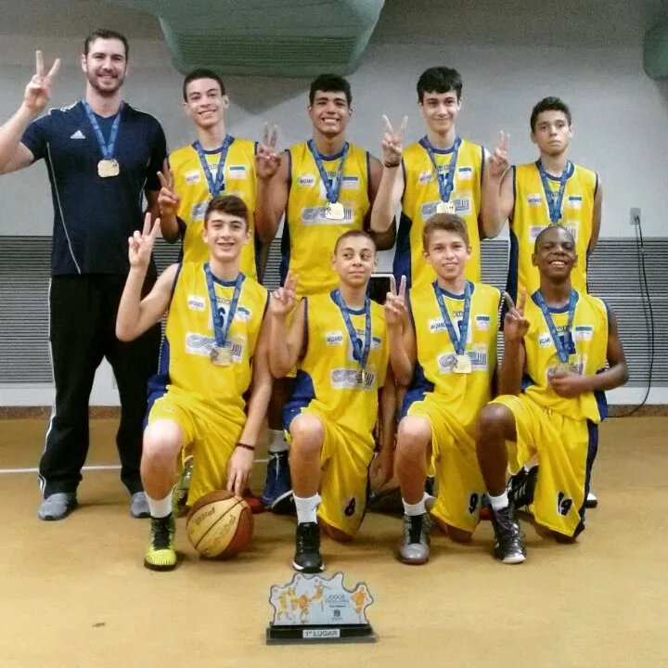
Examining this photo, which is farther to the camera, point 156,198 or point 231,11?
point 231,11

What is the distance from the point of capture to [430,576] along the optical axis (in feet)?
9.52

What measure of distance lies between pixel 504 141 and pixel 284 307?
1.44 meters

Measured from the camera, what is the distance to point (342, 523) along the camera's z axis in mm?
3242

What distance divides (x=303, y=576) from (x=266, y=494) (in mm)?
1506

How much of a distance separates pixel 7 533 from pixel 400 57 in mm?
4510

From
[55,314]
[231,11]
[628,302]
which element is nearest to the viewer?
[55,314]

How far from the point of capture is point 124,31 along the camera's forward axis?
19.5 ft

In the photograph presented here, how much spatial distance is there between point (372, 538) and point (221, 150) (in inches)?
76.6

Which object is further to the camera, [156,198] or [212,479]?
[156,198]

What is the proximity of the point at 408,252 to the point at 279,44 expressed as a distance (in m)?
2.10

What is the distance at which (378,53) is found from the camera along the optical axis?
242 inches

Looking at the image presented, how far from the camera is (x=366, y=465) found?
3.25 m

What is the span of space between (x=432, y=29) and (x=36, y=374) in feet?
13.3

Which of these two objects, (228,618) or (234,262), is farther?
(234,262)

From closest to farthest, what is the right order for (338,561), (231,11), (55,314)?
(338,561) < (55,314) < (231,11)

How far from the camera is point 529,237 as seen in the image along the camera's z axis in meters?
4.09

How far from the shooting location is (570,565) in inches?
120

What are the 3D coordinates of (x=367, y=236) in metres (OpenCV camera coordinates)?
(0.14, -0.41, 3.29)

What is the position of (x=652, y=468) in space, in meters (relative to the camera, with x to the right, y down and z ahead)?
(1.83, 0.78, 4.57)

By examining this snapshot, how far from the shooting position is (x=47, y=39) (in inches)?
233

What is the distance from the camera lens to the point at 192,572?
2.92 meters

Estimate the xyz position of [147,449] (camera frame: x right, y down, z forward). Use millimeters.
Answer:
(-682, 423, 2914)
